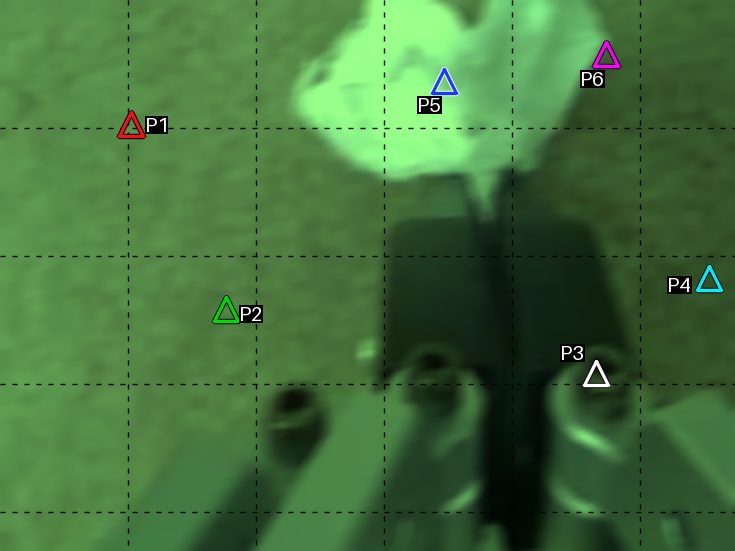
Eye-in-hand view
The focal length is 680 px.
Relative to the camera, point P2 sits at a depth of 123 millimetres.
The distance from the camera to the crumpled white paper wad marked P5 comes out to 118 millimetres.
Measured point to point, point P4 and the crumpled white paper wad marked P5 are 52 millimetres apart.
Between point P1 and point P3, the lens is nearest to point P3.
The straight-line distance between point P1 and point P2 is 32 millimetres.
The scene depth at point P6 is 116 millimetres.
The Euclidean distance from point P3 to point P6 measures 48 millimetres.
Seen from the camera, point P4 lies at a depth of 110 millimetres.
